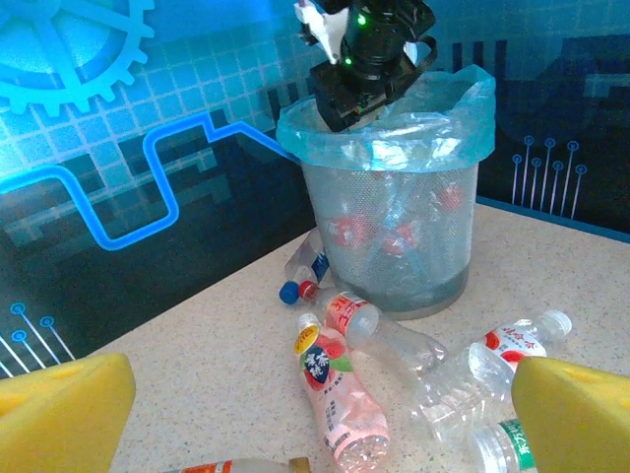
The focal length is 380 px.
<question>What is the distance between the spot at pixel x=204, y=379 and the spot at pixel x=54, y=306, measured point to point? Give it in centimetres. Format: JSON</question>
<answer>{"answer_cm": 25.5}</answer>
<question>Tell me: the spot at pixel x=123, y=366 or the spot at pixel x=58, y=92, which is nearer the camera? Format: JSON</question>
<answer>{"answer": "spot at pixel x=123, y=366"}</answer>
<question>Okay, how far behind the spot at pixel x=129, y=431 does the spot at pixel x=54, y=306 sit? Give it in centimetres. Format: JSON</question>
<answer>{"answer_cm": 8.9}</answer>
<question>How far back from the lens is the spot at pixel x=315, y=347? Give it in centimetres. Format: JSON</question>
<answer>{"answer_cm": 44.9}</answer>
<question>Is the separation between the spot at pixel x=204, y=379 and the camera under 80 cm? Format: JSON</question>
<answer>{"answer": true}</answer>
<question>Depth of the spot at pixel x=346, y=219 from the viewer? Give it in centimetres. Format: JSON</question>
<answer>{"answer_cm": 47.2}</answer>
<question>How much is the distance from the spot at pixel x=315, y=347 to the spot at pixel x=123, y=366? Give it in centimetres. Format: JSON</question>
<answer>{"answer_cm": 37.5}</answer>
